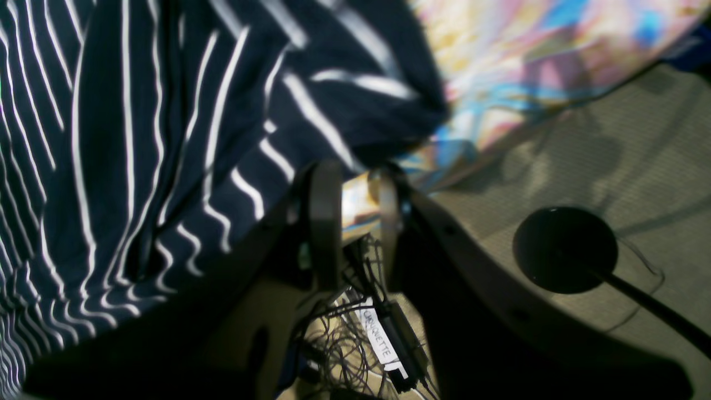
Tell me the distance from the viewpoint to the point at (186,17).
About 180 mm
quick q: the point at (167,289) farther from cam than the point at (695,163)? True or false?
False
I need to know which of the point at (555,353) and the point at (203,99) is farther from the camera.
The point at (203,99)
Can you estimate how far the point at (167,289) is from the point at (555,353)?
About 214 mm
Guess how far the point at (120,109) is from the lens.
About 195 mm
